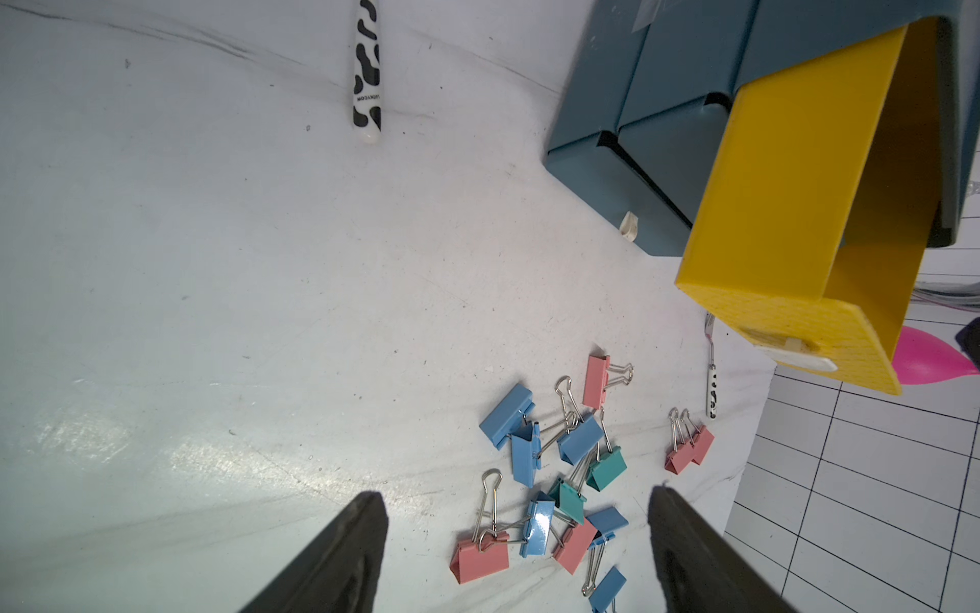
Query: Which way should you move, and how far in each direction, so you point directly at the cow-pattern handle at (x=366, y=69)?
Options: right: 8 cm, down: 11 cm | left: 8 cm, down: 11 cm | left: 8 cm, up: 11 cm | right: 8 cm, up: 11 cm
Result: left: 8 cm, up: 11 cm
Query: How much more must the gripper move forward for its fingers to be level with the cow-pattern handle at (x=366, y=69)?
Options: 29 cm | 46 cm | 73 cm | 18 cm
Result: 18 cm
